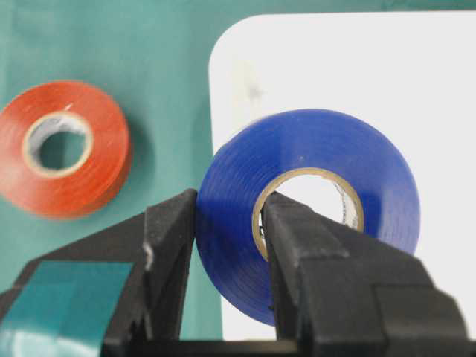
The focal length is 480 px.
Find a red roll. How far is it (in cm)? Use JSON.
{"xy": [70, 193], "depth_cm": 25.4}
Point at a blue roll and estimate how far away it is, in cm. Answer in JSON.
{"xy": [331, 141], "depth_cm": 14.7}
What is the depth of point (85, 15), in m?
0.308
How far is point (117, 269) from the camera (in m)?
0.086
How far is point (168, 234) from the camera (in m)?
0.110
